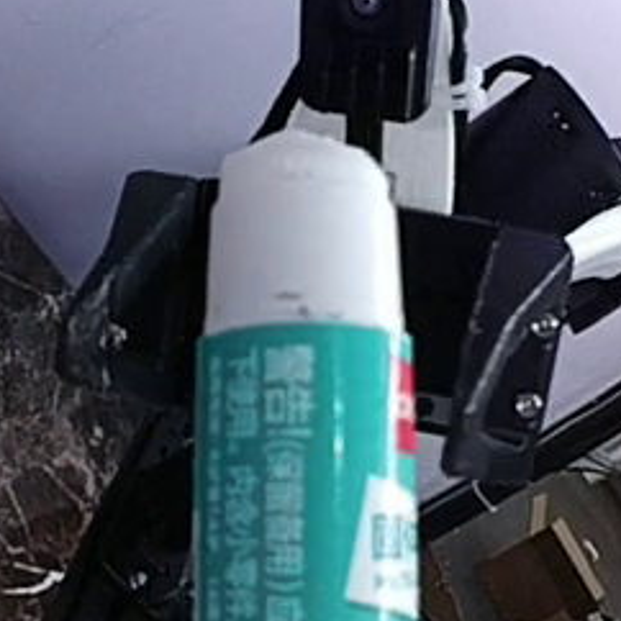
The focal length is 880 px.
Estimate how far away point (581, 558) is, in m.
3.696
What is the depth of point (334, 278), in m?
0.090
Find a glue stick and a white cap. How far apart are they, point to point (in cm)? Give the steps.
Glue stick: at (304, 414), depth ≈ 8.4 cm
White cap: at (304, 221), depth ≈ 9.2 cm
Offset in the image plane ≈ 1.9 cm
Depth offset = 9.2 - 8.4 = 0.8 cm
Total distance = √(offset in the image plane² + depth offset²) = √(1.9² + 0.8²) = 2.1 cm
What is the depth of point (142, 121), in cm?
76.4
